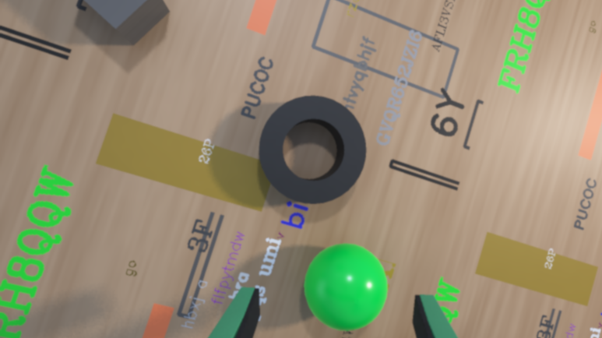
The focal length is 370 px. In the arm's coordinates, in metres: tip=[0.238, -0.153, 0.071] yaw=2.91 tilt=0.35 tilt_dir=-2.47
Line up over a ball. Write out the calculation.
Ball: at (346, 286)
Going straight down, the gripper lands at: (327, 287)
Error right in the picture ≈ 0.009 m
Error up in the picture ≈ 0.001 m
Picture right, in the arm's axes = (cos(yaw), sin(yaw)) = (cos(2.91), sin(2.91)) = (-0.973, 0.230)
Picture up, in the arm's axes = (-sin(yaw), cos(yaw)) = (-0.230, -0.973)
Move = error right · picture right + error up · picture up = 0.009 · (-0.973, 0.230) + 0.001 · (-0.230, -0.973) = (-0.009, 0.001) m
New position = tip + move = (0.238, -0.153) + (-0.009, 0.001) = (0.229, -0.152) m
Length of the move = √((-0.009)² + 0.001²) = 0.009 m
Already lined up (within 0.02 m)? 0.009 < 0.02, so yes
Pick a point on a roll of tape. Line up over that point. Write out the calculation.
Roll of tape: at (342, 135)
Going straight down, the gripper lands at: (327, 287)
Error right in the picture ≈ 0.009 m
Error up in the picture ≈ 0.073 m
Picture right, in the arm's axes = (cos(yaw), sin(yaw)) = (cos(2.91), sin(2.91)) = (-0.973, 0.230)
Picture up, in the arm's axes = (-sin(yaw), cos(yaw)) = (-0.230, -0.973)
Move = error right · picture right + error up · picture up = 0.009 · (-0.973, 0.230) + 0.073 · (-0.230, -0.973) = (-0.026, -0.069) m
New position = tip + move = (0.238, -0.153) + (-0.026, -0.069) = (0.212, -0.222) m
Length of the move = √((-0.026)² + (-0.069)²) = 0.074 m
Already lined up (within 0.02 m)? 0.074 ≥ 0.02, so no
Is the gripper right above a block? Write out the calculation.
Block: at (121, 1)
Going straight down, the gripper lands at: (327, 287)
Error right in the picture ≈ -0.096 m
Error up in the picture ≈ 0.128 m
Picture right, in the arm's axes = (cos(yaw), sin(yaw)) = (cos(2.91), sin(2.91)) = (-0.973, 0.230)
Picture up, in the arm's axes = (-sin(yaw), cos(yaw)) = (-0.230, -0.973)
Move = error right · picture right + error up · picture up = -0.096 · (-0.973, 0.230) + 0.128 · (-0.230, -0.973) = (0.064, -0.147) m
New position = tip + move = (0.238, -0.153) + (0.064, -0.147) = (0.302, -0.300) m
Length of the move = √(0.064² + (-0.147)²) = 0.160 m
Lined up (within 0.02 m)? 0.160 ≥ 0.02, so no
